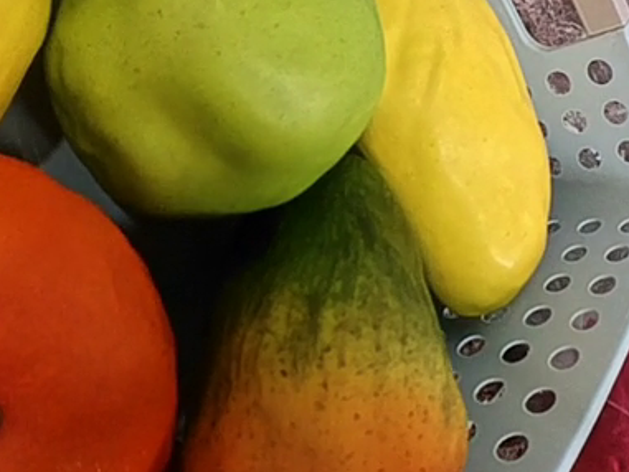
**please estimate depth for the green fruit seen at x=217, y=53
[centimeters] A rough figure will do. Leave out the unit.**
9

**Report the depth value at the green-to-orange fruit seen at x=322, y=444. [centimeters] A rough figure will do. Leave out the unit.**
8

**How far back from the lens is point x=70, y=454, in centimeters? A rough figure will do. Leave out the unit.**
7

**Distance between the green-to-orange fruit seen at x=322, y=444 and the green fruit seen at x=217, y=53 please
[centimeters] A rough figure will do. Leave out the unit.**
6

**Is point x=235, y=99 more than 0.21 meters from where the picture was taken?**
No.

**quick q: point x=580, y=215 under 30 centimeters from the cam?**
Yes.

